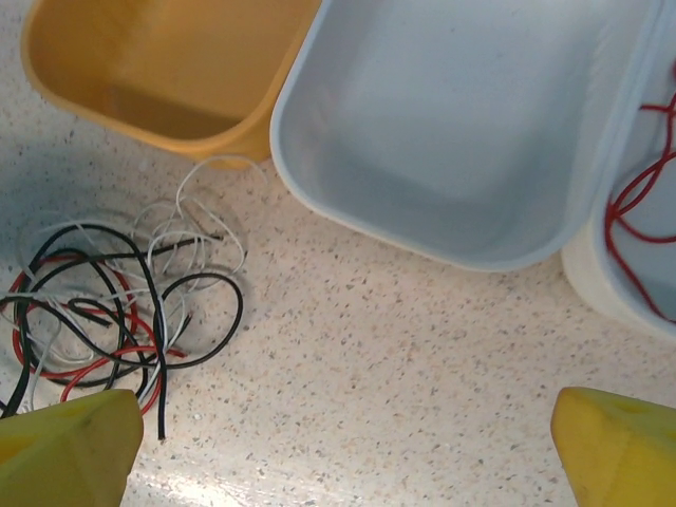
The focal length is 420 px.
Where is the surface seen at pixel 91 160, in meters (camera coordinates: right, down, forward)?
(-0.179, -0.070, 0.295)

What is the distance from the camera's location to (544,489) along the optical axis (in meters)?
0.231

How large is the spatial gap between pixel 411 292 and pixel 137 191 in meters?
0.200

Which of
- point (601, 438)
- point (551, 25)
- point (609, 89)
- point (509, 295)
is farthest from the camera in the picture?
point (551, 25)

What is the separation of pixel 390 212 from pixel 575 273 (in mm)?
110

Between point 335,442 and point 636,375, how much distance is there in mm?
180

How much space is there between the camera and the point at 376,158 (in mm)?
271

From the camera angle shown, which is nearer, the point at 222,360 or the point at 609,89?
the point at 609,89

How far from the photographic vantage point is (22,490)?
62 mm

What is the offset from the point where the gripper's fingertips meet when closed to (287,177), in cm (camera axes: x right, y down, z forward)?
(-2.7, -7.5, 11.5)

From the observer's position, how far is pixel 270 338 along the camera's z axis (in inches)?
10.28

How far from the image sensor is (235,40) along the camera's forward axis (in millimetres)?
297

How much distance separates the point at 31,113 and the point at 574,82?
1.258 ft

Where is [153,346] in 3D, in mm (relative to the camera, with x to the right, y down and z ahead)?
(-119, 57, 263)

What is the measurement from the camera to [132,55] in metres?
0.299

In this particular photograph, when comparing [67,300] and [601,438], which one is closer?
[601,438]

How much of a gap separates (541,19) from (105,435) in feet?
1.084

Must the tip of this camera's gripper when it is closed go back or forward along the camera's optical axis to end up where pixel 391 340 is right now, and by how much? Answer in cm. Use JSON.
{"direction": "forward", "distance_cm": 16.1}

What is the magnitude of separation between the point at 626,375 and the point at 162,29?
38.8cm

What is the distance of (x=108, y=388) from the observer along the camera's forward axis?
0.264 m

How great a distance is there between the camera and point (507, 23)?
27.8 cm

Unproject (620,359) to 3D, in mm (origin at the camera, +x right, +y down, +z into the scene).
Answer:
(164, 60, 239)

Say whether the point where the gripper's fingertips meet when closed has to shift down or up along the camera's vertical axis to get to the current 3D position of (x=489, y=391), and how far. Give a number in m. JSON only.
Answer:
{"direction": "down", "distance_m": 0.044}

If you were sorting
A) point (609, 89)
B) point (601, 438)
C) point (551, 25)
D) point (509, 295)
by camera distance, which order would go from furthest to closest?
point (551, 25) → point (509, 295) → point (609, 89) → point (601, 438)

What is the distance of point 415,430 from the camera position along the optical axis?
243 millimetres

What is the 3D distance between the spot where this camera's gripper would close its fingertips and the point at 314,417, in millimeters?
170

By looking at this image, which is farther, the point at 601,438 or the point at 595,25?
the point at 595,25
